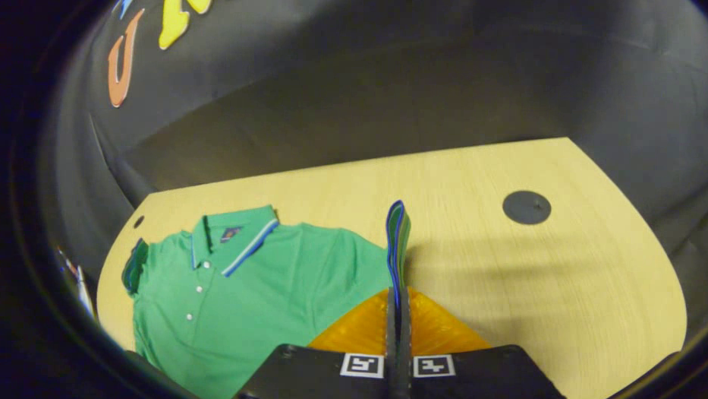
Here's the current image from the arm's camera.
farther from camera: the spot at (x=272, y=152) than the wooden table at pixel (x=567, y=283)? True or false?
true

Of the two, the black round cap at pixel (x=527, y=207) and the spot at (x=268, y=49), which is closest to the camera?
black round cap at pixel (x=527, y=207)

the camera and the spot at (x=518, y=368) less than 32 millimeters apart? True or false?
false

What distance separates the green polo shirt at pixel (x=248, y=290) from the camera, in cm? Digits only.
25.3

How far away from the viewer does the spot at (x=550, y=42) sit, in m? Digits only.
0.186

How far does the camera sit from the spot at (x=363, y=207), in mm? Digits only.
311

